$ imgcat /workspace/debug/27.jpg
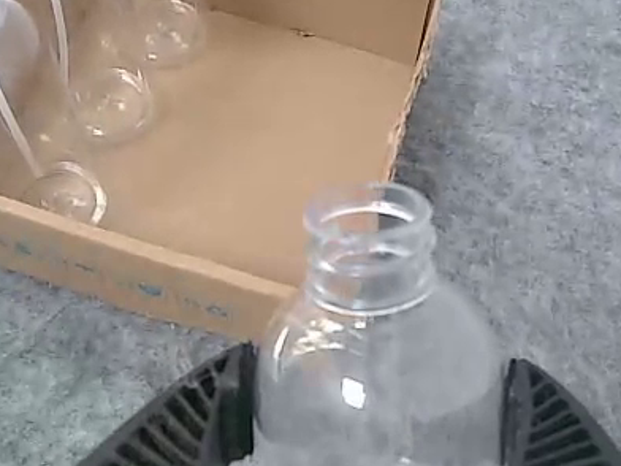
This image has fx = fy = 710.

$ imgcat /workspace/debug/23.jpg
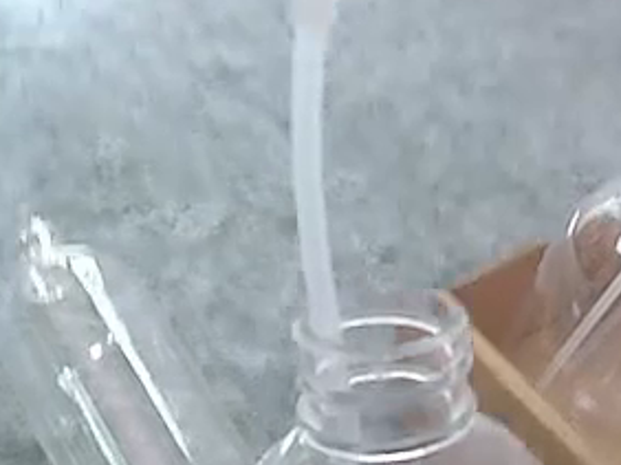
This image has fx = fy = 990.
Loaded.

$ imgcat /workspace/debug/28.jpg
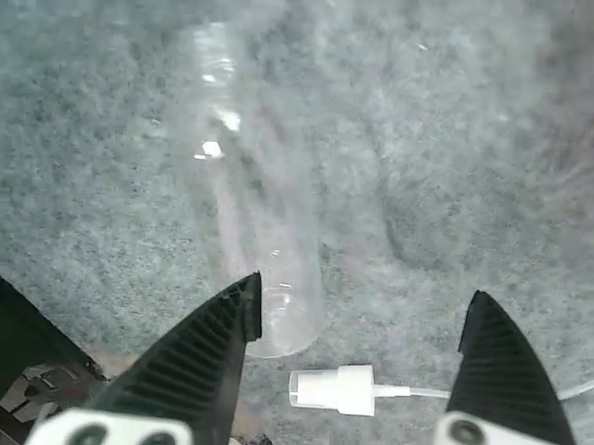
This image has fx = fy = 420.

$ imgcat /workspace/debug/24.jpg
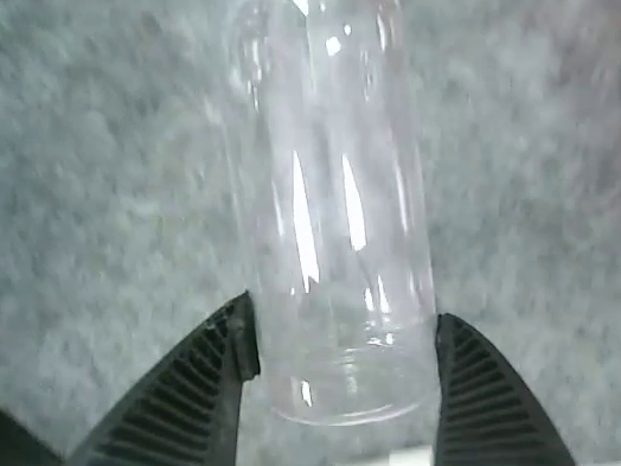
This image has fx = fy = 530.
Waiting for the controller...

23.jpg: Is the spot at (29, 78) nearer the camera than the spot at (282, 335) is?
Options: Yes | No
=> No
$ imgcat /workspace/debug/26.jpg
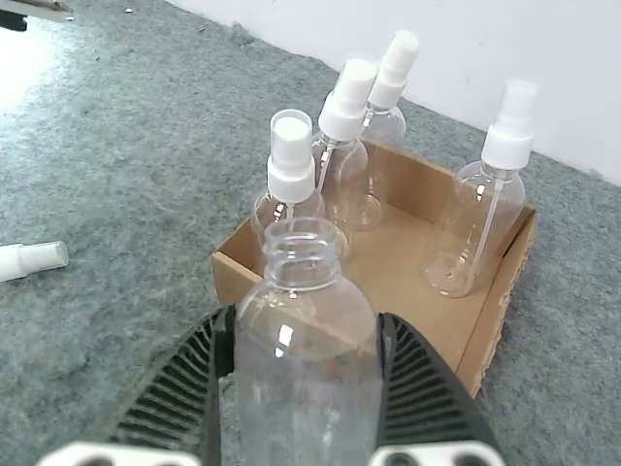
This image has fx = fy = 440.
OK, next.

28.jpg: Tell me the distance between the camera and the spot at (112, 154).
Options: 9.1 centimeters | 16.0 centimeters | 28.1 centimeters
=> 16.0 centimeters
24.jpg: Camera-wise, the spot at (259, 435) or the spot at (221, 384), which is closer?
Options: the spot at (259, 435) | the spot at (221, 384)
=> the spot at (221, 384)
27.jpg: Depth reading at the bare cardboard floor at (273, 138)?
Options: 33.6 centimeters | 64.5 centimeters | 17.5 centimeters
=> 33.6 centimeters
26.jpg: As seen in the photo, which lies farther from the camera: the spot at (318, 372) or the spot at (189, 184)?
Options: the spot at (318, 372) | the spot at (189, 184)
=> the spot at (189, 184)
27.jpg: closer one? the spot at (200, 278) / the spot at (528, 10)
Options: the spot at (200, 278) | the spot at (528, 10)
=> the spot at (200, 278)
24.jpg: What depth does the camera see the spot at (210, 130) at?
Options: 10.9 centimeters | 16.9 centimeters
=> 16.9 centimeters
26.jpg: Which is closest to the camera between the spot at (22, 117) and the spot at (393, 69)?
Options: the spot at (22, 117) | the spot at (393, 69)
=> the spot at (393, 69)
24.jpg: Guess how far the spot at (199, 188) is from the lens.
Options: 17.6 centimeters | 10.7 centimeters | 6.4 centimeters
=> 17.6 centimeters
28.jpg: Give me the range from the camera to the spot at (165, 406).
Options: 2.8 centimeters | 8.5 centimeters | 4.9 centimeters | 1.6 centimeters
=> 8.5 centimeters
